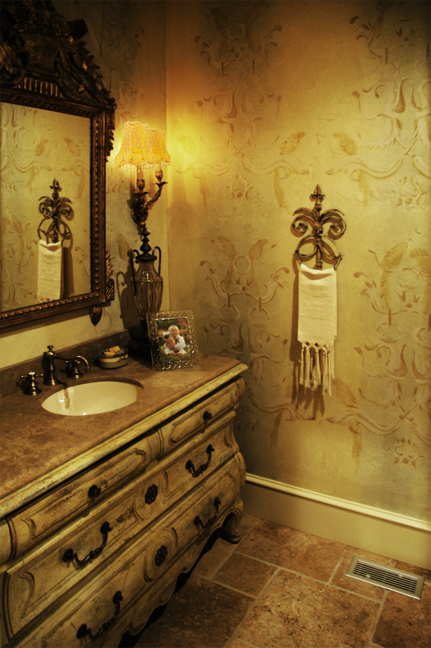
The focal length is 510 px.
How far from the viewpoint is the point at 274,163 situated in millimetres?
2115

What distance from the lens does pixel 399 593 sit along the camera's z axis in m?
1.92

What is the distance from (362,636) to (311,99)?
1.95 m

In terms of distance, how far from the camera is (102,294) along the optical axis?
6.68 feet

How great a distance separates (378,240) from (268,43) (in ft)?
2.95

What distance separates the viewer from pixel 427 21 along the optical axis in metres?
1.76

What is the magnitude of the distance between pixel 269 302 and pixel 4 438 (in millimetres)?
1239

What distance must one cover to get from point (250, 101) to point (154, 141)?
46 centimetres

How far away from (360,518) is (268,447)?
484mm

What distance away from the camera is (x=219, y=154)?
223 centimetres

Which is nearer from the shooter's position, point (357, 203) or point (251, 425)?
point (357, 203)

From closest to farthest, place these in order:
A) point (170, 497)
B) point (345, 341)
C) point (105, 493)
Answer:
point (105, 493) < point (170, 497) < point (345, 341)

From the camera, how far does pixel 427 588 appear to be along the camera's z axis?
6.37 feet

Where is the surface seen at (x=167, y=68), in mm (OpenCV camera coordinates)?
(-215, -1141, 2291)

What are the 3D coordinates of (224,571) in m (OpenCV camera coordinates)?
(0.04, 0.98, 2.04)

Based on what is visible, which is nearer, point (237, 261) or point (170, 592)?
point (170, 592)

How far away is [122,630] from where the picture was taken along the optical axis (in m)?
1.50

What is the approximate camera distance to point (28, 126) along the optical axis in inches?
65.2

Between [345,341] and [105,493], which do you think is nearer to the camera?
[105,493]

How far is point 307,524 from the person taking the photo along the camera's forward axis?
2.29 meters

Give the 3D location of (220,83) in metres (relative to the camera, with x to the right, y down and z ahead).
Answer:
(0.02, -1.02, 2.17)

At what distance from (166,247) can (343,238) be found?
2.77ft

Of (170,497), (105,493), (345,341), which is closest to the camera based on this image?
(105,493)
